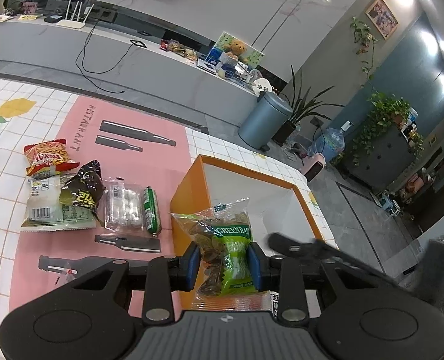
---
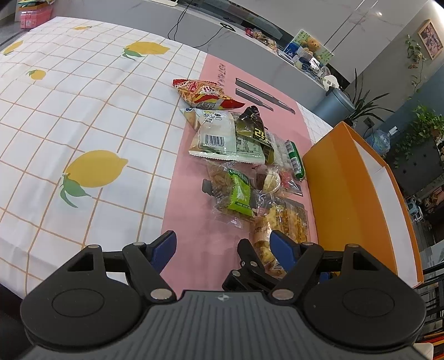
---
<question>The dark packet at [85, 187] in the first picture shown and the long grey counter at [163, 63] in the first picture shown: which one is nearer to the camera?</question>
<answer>The dark packet.</answer>
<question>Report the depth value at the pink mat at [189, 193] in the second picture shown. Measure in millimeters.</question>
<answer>About 228mm.</answer>
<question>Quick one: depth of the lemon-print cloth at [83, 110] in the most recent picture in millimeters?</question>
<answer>About 211mm.</answer>
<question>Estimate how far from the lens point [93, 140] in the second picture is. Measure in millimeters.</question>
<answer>About 201mm.</answer>
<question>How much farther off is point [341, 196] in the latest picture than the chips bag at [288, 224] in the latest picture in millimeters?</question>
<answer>About 39mm.</answer>
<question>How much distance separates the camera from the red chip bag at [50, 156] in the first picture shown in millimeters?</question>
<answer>About 260mm.</answer>
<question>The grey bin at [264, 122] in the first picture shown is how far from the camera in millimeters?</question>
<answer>About 1570mm.</answer>
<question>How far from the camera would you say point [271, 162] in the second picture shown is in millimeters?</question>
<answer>About 281mm.</answer>
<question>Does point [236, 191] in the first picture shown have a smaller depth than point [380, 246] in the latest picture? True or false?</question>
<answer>False.</answer>
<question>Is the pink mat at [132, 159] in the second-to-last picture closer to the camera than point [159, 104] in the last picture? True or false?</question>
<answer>False.</answer>
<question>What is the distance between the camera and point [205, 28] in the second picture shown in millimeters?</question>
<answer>About 1106mm.</answer>
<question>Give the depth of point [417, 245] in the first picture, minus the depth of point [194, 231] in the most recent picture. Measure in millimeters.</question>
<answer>2653mm.</answer>
